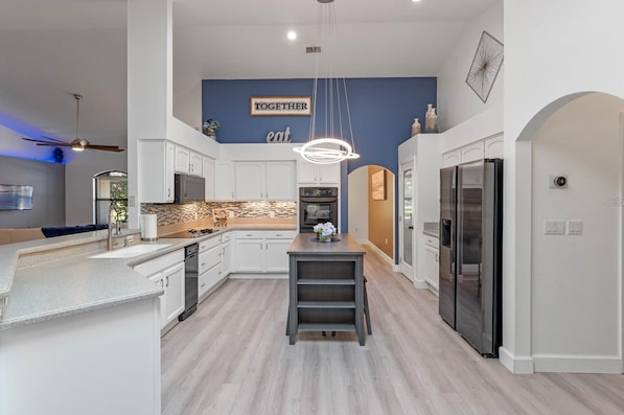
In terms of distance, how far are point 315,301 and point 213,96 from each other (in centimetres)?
468

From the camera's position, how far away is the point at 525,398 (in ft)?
7.63

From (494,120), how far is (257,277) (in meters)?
4.26

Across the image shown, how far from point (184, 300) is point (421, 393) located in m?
2.62

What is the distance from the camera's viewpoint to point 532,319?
106 inches

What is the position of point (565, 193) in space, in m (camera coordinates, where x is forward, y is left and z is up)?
(2.66, -2.07, 0.11)

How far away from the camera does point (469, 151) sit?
4181 mm

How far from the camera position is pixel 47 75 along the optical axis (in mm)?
5333

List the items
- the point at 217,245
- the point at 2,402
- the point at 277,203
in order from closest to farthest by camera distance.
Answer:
the point at 2,402 → the point at 217,245 → the point at 277,203

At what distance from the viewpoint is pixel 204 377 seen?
254cm

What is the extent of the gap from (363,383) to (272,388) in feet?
2.25

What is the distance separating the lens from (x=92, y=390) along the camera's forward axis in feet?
5.33

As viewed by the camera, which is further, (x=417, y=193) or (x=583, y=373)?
(x=417, y=193)

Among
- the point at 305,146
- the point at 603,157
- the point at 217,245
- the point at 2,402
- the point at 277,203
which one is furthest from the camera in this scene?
the point at 277,203

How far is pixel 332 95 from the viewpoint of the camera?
627cm

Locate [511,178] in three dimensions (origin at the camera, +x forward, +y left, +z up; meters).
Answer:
(2.71, -1.66, 0.24)

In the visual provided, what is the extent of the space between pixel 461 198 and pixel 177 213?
3918 millimetres

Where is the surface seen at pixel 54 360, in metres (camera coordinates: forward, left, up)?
(1.53, 1.21, -0.72)

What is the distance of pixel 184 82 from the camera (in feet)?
20.3

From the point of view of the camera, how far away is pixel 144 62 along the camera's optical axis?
3.74 metres

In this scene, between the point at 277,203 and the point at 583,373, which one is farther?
the point at 277,203

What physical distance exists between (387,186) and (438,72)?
2.63m

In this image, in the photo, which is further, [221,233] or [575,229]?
[221,233]
